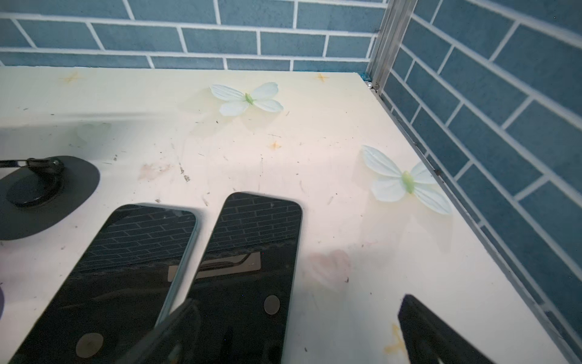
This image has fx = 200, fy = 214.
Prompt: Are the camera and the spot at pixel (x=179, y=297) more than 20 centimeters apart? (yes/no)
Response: no

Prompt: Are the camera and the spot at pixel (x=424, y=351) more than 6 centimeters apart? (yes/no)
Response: yes

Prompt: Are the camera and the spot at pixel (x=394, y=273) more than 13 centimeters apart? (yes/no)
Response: yes

